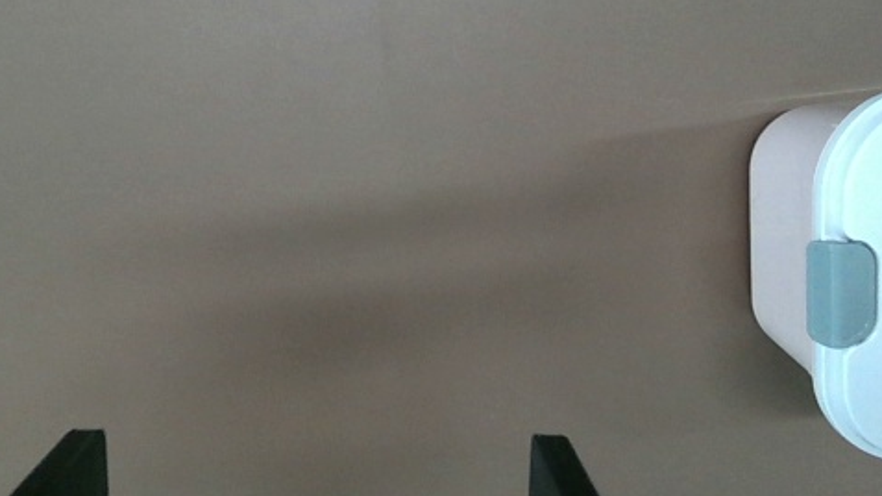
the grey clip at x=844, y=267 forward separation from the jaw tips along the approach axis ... 10.0 in
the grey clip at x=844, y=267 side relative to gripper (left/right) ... right
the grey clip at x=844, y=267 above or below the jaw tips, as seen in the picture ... above
